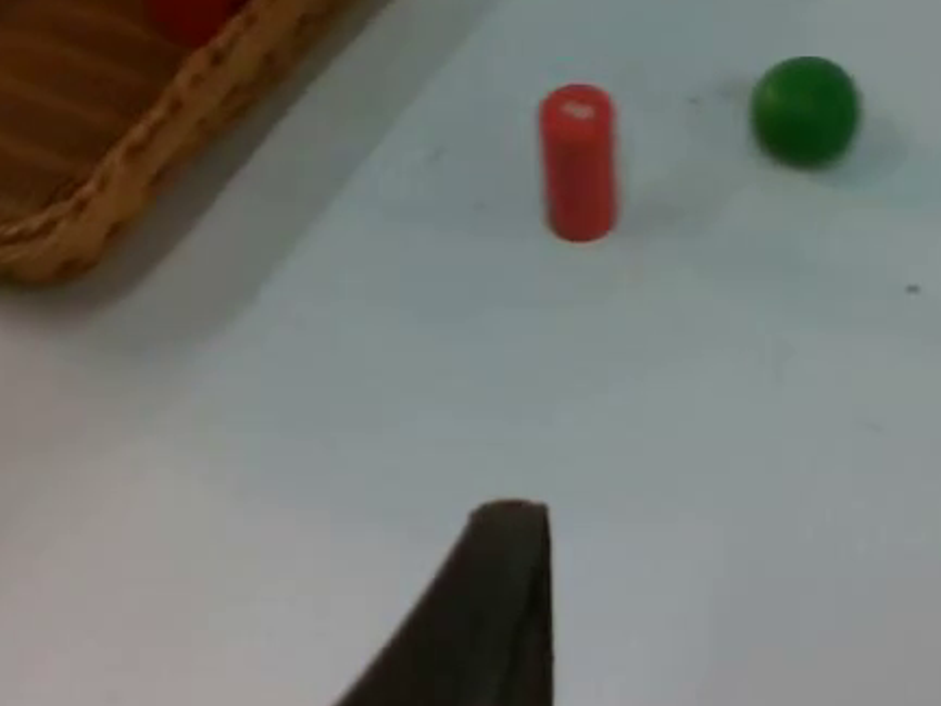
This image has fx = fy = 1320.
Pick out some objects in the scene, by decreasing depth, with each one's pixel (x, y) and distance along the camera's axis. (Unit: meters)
green ball: [807, 111], 0.521 m
red cylinder: [576, 122], 0.480 m

